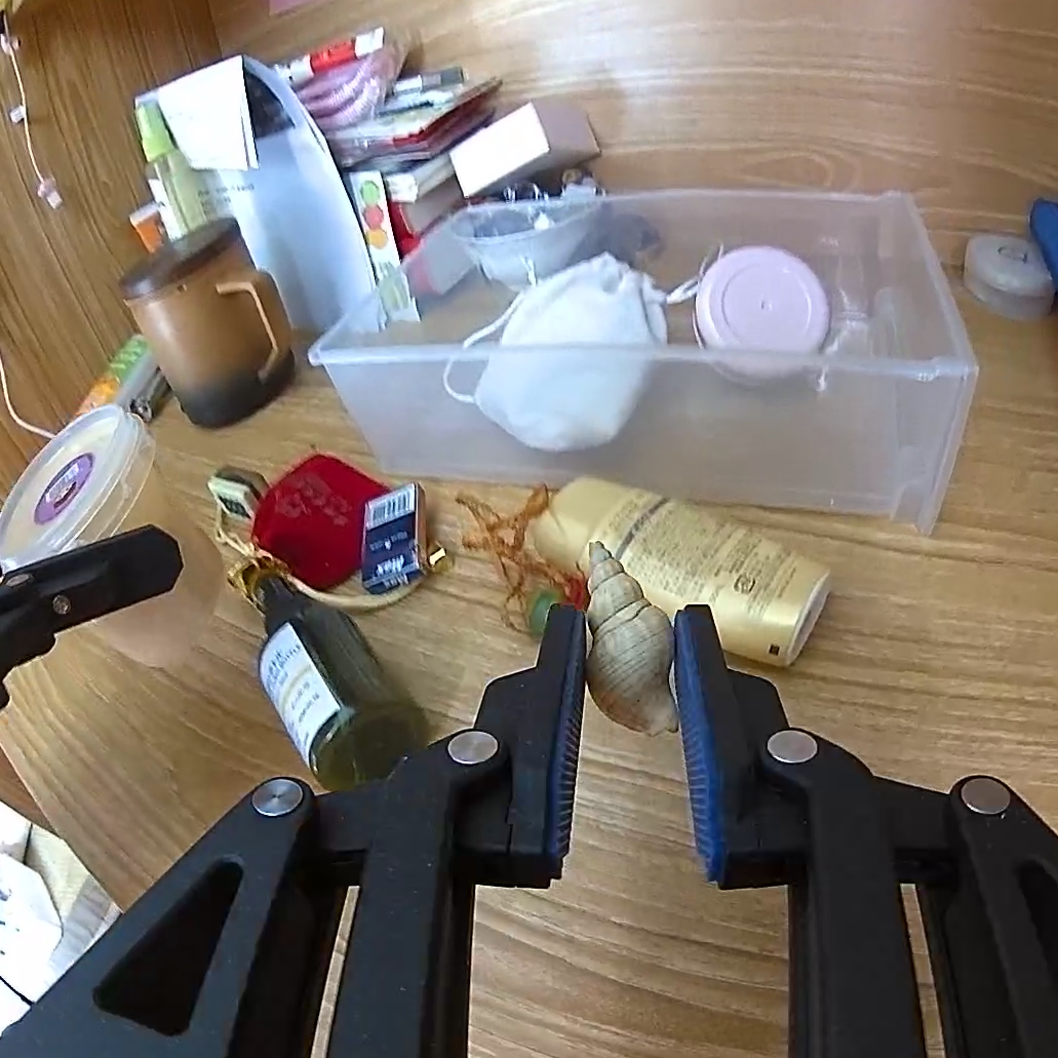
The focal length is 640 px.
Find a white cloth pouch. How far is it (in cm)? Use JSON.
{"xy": [560, 397], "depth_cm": 22.7}
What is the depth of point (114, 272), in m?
0.376
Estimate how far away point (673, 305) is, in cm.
30.4
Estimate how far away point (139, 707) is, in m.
0.203
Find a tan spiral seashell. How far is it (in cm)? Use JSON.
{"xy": [629, 661], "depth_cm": 11.4}
